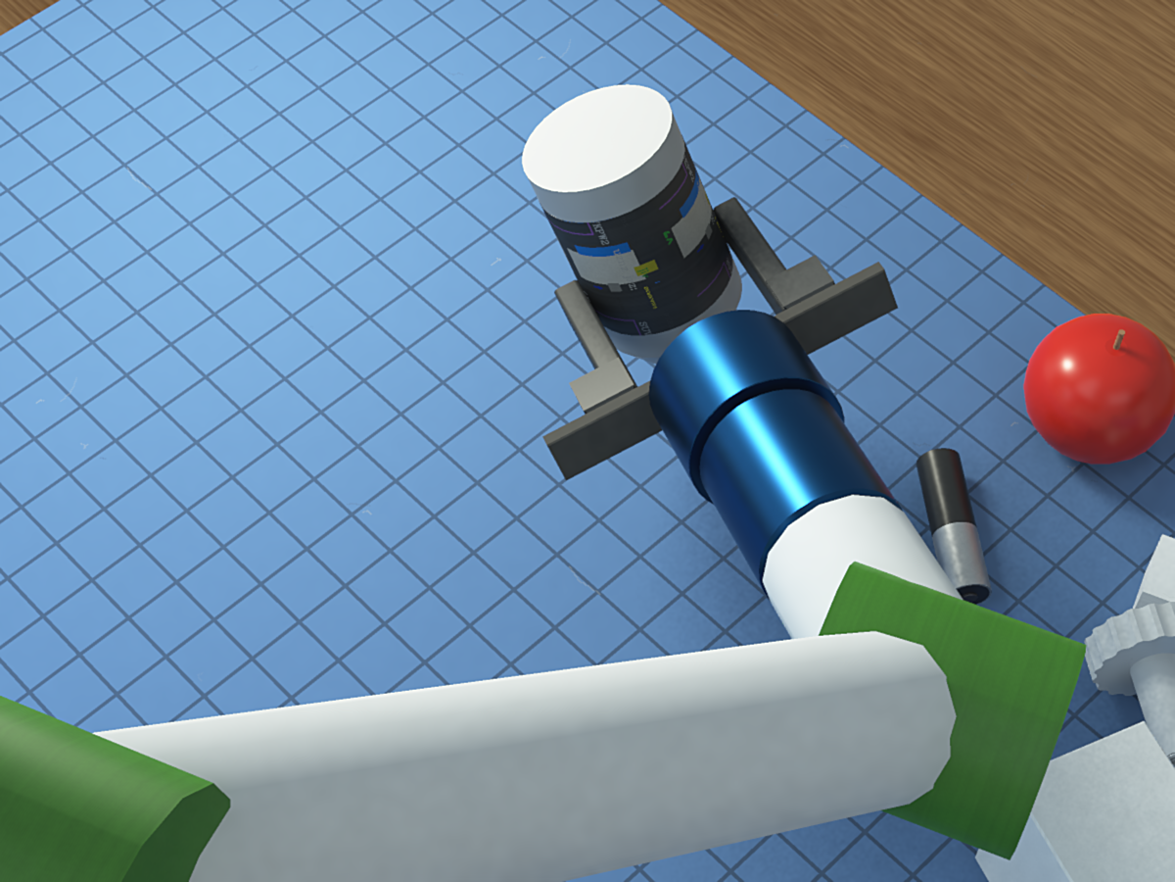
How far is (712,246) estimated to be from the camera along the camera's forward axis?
80.5 centimetres

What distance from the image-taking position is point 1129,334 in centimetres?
87.0

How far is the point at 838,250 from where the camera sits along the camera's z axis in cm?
96.4

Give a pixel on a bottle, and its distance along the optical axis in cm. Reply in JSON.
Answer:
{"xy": [632, 217], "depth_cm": 77.4}

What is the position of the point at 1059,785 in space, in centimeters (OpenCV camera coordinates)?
(16.3, 11.8, 74.3)

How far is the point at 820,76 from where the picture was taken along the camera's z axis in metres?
2.092

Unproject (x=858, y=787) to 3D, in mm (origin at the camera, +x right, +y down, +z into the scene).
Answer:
(73, 93, 583)

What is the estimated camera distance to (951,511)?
2.842ft

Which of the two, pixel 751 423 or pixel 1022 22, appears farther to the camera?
pixel 1022 22

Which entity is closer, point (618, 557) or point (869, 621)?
point (869, 621)

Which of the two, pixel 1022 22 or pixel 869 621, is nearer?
pixel 869 621

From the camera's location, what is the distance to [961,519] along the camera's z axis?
2.834 ft

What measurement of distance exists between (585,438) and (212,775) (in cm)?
33.5

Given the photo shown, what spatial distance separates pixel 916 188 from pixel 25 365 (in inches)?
48.79

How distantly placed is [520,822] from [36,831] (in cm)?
12.8

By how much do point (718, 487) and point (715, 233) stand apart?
13.2cm

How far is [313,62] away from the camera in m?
1.023

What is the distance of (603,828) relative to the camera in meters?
0.515
